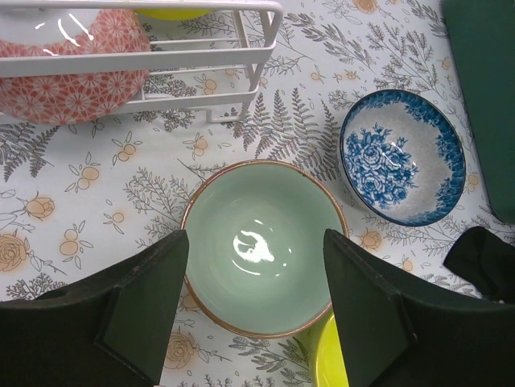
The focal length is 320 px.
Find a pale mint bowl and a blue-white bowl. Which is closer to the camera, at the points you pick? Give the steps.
Pale mint bowl: at (256, 221), depth ≈ 25.7 cm
Blue-white bowl: at (401, 151), depth ≈ 30.8 cm
Compare the depths: 25.7 < 30.8
Closer to the camera: pale mint bowl
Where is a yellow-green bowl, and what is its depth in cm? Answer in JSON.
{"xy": [330, 366], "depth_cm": 24.3}
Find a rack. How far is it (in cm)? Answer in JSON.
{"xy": [187, 58], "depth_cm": 18.3}
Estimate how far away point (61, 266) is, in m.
0.238
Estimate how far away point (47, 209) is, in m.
0.244
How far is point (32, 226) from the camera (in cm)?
23.9
